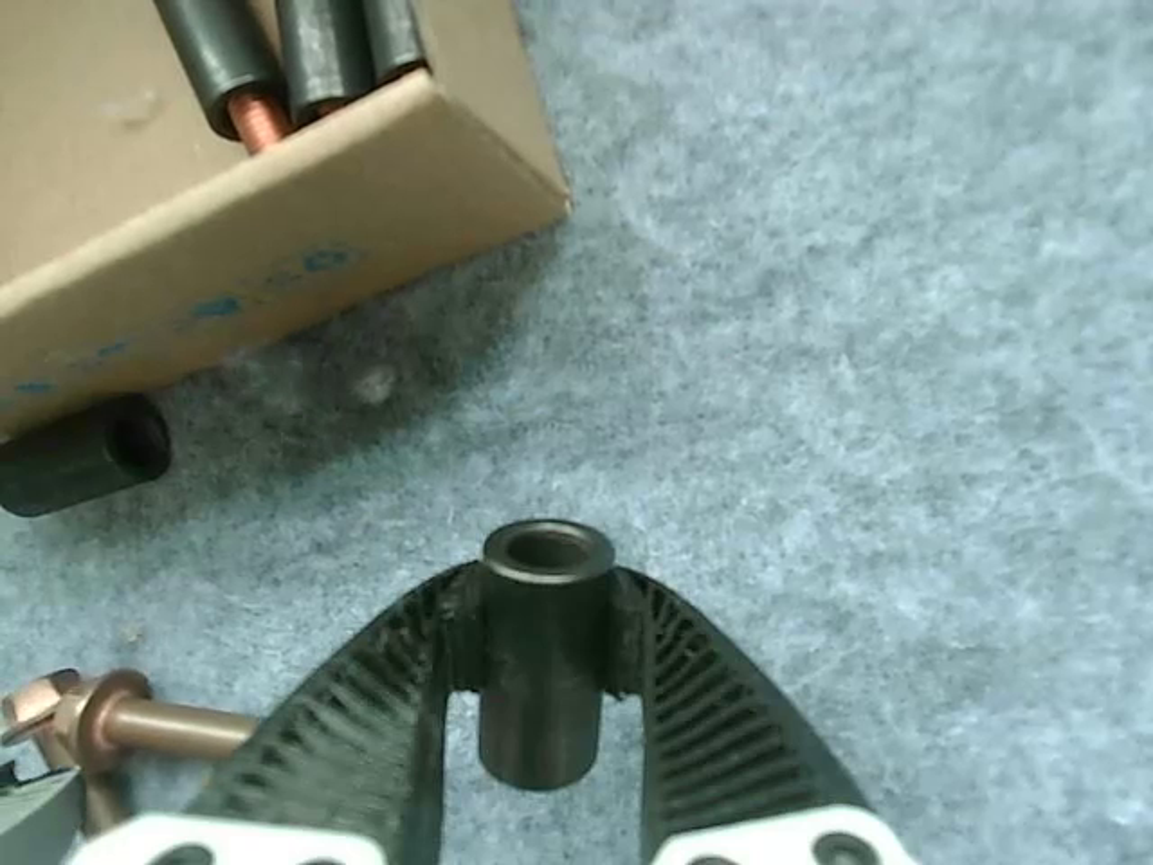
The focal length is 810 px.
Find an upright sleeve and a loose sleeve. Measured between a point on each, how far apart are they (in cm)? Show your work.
Upright sleeve: at (543, 692), depth ≈ 11.1 cm
Loose sleeve: at (81, 456), depth ≈ 16.8 cm
Difference across the image ≈ 10.3 cm
Depth difference = 16.8 - 11.1 = 5.7 cm
Straight-line distance = √(difference across the image² + depth difference²) = √(10.3² + 5.7²) = 11.8 cm
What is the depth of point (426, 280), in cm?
16.0
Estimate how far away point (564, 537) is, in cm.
11.8
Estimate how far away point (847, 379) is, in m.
0.135
